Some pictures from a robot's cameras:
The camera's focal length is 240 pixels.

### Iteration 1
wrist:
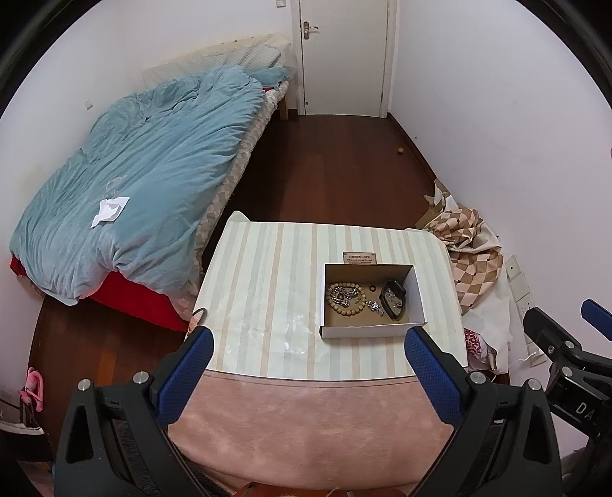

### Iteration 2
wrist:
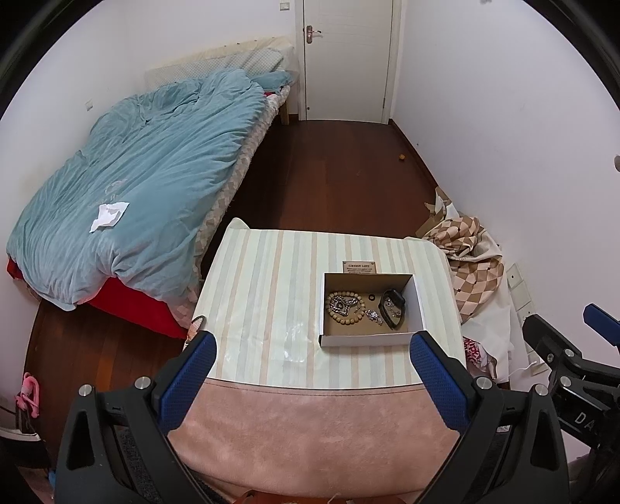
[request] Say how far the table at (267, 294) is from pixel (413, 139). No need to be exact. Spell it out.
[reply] one thousand eight hundred sixty-five millimetres
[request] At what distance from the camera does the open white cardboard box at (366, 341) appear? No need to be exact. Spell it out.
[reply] three hundred ninety millimetres
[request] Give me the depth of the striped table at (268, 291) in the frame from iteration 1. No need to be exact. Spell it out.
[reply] four hundred eighty millimetres
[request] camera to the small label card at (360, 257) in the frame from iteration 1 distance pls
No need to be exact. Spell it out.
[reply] five hundred twenty-two millimetres
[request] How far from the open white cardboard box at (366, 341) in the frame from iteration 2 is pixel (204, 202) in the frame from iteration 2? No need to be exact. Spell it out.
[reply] five hundred fourteen millimetres
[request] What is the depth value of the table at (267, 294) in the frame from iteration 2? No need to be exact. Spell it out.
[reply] four hundred ninety-one millimetres
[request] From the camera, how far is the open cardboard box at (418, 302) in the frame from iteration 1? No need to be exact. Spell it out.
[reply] three hundred eighty-eight millimetres
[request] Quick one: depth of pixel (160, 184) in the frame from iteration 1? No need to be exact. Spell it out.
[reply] four hundred eighty-four millimetres
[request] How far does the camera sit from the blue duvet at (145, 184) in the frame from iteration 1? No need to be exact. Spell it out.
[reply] four hundred seventy-two millimetres
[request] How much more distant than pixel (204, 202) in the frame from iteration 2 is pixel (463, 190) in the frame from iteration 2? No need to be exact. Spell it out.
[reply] four hundred ninety-six millimetres
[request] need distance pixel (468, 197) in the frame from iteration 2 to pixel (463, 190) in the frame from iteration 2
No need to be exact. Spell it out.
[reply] sixty-five millimetres
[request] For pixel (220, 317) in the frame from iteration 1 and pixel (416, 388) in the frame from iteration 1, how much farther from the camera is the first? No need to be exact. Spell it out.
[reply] ninety-seven millimetres
